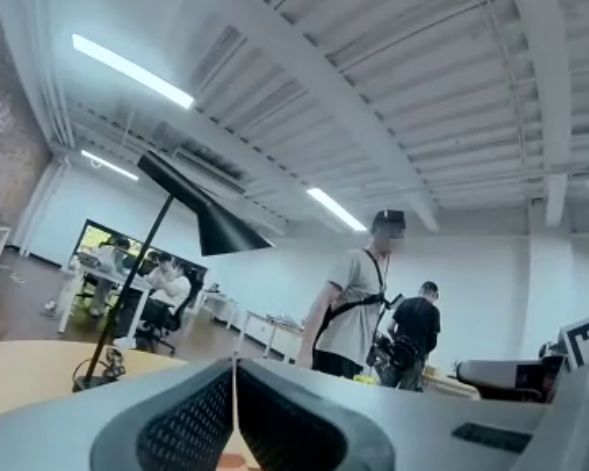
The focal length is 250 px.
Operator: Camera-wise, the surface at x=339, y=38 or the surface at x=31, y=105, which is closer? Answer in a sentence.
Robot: The surface at x=339, y=38 is nearer.
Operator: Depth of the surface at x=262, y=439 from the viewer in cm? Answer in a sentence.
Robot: The camera is 8 centimetres from the surface at x=262, y=439.
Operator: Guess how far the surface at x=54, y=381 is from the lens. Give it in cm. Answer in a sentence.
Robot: I'd say 27 centimetres.
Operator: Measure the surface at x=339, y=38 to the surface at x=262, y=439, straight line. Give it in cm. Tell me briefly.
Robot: roughly 221 centimetres
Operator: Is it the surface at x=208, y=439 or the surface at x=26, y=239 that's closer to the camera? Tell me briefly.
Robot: The surface at x=208, y=439.
